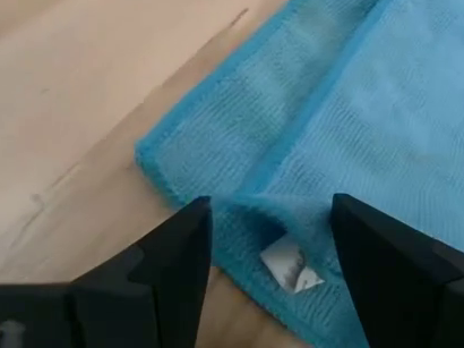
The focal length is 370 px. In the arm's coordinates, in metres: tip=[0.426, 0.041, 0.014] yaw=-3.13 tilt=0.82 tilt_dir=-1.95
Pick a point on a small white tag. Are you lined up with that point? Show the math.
Small white tag: pixel (284, 263)
Going straight down, the gripper lands at: (258, 217)
Offset right in the image ≈ 0.010 m
Offset up in the image ≈ -0.013 m
Image right, in the arm's axes = (cos(yaw), sin(yaw)) = (cos(-3.13), sin(-3.13)) = (-1.000, -0.012)
Image up, in the arm's axes = (-sin(yaw), cos(yaw)) = (0.012, -1.000)
Move = offset right × image right + offset up × image up = 0.010 × (-1.000, -0.012) + (-0.013) × (0.012, -1.000) = (-0.010, 0.013) m
Target = tip + move = (0.426, 0.041) + (-0.010, 0.013) = (0.416, 0.054) m
Length of the move = √((-0.010)² + 0.013²) = 0.016 m
Lined up (within 0.02 m)? 0.016 < 0.02, so yes
